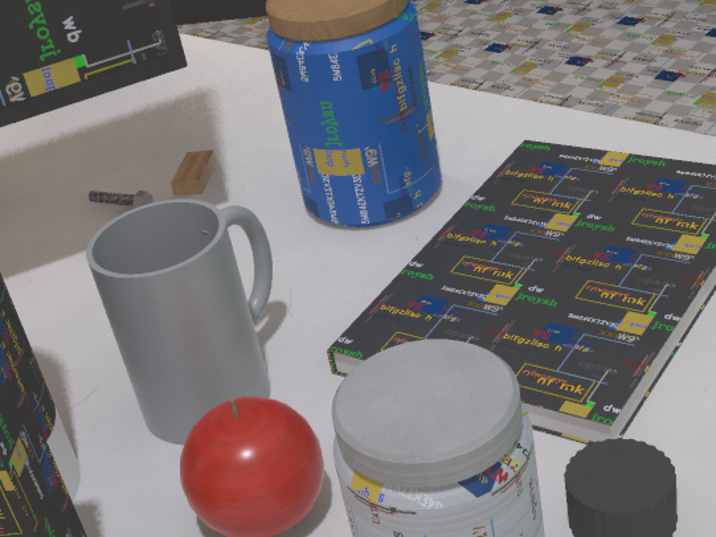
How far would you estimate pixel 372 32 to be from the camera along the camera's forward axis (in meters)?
0.676

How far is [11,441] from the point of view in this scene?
17.28 inches

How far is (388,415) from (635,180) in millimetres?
345

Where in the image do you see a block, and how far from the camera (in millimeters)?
(193, 173), 815 millimeters

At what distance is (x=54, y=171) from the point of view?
0.883 meters

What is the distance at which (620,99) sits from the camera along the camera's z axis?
2362 millimetres

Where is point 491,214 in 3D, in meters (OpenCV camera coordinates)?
(0.076, -0.031, 0.698)

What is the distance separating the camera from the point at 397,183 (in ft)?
2.372

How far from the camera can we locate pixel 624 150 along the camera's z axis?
30.14 inches

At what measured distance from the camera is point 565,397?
1.827 ft

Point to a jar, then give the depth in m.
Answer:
[355, 93], 0.686 m

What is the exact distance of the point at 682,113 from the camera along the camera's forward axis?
227.7cm

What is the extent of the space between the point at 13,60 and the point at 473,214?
271 mm

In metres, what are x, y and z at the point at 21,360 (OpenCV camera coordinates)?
(-0.152, 0.041, 0.537)

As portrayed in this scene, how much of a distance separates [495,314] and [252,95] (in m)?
0.381

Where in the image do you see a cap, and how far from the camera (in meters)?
(621, 497), 0.486 meters
